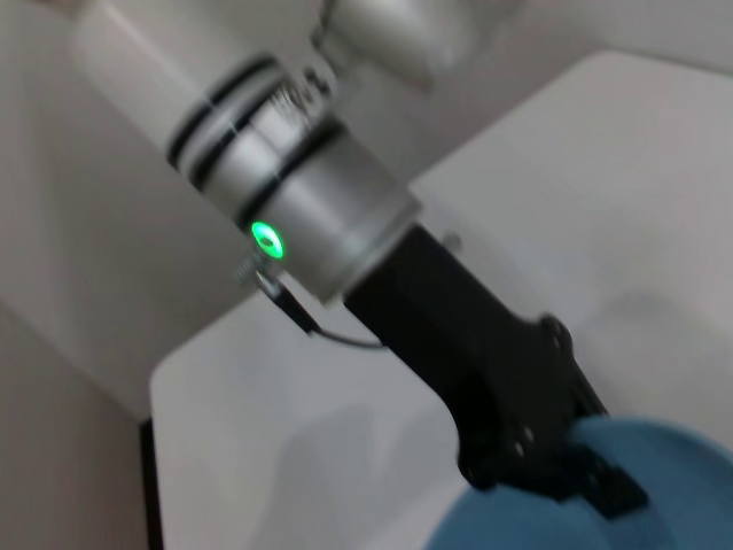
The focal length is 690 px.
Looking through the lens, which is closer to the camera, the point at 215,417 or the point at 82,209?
the point at 215,417

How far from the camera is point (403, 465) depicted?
0.477 metres

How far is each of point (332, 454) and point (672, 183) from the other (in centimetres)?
32.6

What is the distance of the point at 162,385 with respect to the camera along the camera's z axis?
2.368 ft

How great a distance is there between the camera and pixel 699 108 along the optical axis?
1.851 ft

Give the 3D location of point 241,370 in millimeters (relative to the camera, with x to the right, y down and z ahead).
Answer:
(-120, 91, 666)

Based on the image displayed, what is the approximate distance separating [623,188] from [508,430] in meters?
0.327

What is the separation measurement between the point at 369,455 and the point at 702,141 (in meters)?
0.347

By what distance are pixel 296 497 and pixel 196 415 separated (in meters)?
0.181

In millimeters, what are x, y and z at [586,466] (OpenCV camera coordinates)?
(91, 79, 289)

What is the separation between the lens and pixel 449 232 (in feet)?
2.072

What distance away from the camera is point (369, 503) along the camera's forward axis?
469mm

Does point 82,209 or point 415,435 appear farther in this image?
point 82,209

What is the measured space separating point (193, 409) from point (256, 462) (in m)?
0.127

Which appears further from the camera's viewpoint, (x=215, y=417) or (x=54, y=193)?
(x=54, y=193)

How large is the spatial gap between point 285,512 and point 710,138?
0.426 meters

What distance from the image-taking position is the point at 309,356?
2.046ft

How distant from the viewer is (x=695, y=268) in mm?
457

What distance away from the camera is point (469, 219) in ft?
2.074

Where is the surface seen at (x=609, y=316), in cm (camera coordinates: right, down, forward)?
(16.3, 2.8, 46.7)

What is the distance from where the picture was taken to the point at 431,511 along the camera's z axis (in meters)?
0.439
